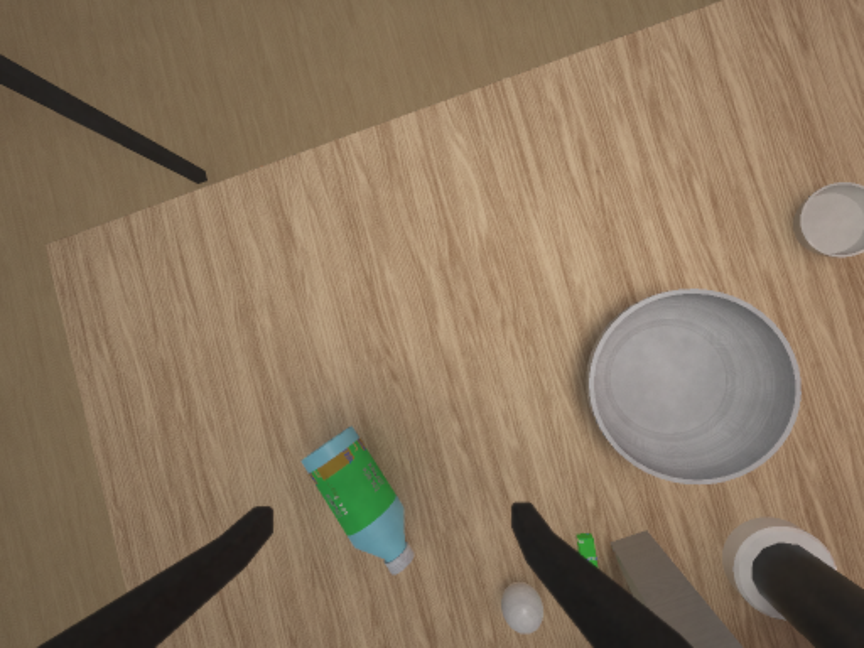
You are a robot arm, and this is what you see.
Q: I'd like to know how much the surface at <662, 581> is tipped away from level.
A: 90 degrees
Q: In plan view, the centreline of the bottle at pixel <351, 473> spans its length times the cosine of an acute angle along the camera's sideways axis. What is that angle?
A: 56 degrees
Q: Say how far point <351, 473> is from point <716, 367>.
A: 386 millimeters
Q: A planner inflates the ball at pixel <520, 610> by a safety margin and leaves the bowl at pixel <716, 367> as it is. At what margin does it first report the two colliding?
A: 170 millimeters
